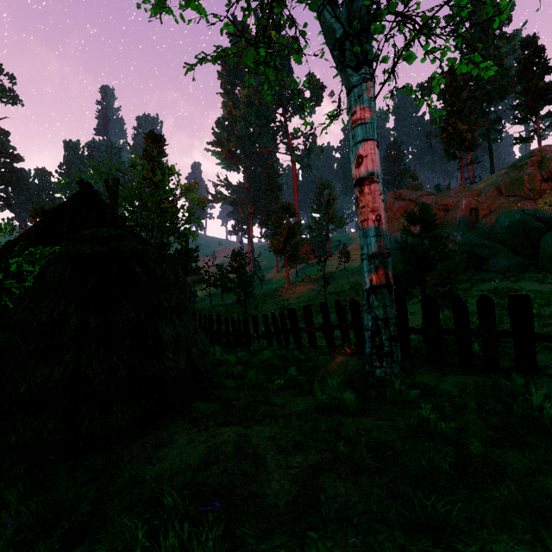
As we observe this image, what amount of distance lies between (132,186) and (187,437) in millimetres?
27798

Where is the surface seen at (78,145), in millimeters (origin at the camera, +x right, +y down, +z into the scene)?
(-52220, -34472, 72812)

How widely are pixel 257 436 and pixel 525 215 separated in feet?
88.6

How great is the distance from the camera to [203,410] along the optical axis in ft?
12.1

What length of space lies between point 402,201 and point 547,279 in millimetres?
22664

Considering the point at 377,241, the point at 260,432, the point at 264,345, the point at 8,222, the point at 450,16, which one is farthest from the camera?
the point at 450,16

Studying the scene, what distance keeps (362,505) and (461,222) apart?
34672 mm

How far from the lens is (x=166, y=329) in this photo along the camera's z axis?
13.9 ft

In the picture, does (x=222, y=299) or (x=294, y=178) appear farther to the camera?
(x=294, y=178)

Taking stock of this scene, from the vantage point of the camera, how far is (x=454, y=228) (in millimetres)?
24875

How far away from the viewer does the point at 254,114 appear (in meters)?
63.8

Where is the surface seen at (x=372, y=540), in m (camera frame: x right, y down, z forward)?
(0.63, 1.72, 1.79)

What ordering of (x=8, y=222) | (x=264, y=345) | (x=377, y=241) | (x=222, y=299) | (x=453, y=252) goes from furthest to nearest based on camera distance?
(x=222, y=299)
(x=8, y=222)
(x=264, y=345)
(x=453, y=252)
(x=377, y=241)

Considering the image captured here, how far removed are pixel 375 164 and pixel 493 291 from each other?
53.6 feet

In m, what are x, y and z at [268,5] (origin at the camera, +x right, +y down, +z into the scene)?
(-0.20, -7.41, 7.56)

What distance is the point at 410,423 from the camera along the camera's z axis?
124 inches

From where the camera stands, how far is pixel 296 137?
199 feet

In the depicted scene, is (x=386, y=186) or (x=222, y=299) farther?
(x=386, y=186)

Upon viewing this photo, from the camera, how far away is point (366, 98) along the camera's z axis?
5145 mm

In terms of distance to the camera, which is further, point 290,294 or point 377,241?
point 290,294

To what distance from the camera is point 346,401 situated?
375cm

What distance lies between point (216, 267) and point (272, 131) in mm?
43623

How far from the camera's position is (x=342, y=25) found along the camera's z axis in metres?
4.92
